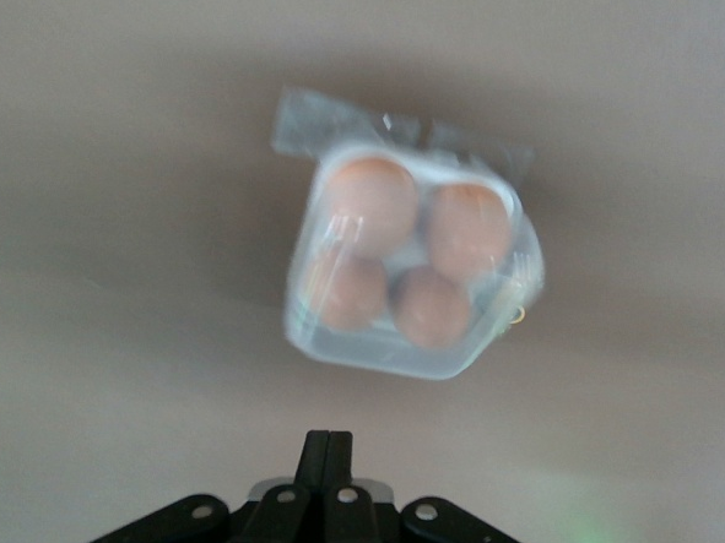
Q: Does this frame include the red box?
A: No
Q: Locate the box with one point.
A: (409, 270)
Q: Could you check which is nearer to the camera, the spot at pixel (151, 11) or the spot at pixel (682, 446)? Tell me briefly.
A: Should be the spot at pixel (151, 11).
Q: What distance separates the spot at pixel (563, 109) from the spot at pixel (443, 495)? [centimeters] Round it. Tell me briefly.
A: My estimate is 34 cm.
